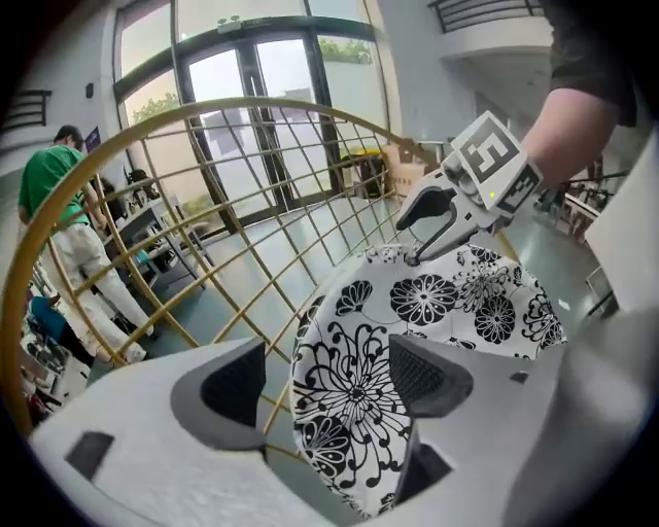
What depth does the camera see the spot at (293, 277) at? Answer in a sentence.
Seen from the camera, the spot at (293, 277) lies at a depth of 1.079 metres.
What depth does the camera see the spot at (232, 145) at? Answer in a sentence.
Seen from the camera, the spot at (232, 145) lies at a depth of 1.390 metres.
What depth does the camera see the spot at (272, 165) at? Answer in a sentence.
Seen from the camera, the spot at (272, 165) lies at a depth of 1.684 metres.
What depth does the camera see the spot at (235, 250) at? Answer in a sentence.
Seen from the camera, the spot at (235, 250) lies at a depth of 1.493 metres.
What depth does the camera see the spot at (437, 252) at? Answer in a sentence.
Seen from the camera, the spot at (437, 252) lies at a depth of 0.176 metres.
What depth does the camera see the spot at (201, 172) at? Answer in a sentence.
Seen from the camera, the spot at (201, 172) lies at a depth of 1.372 metres.
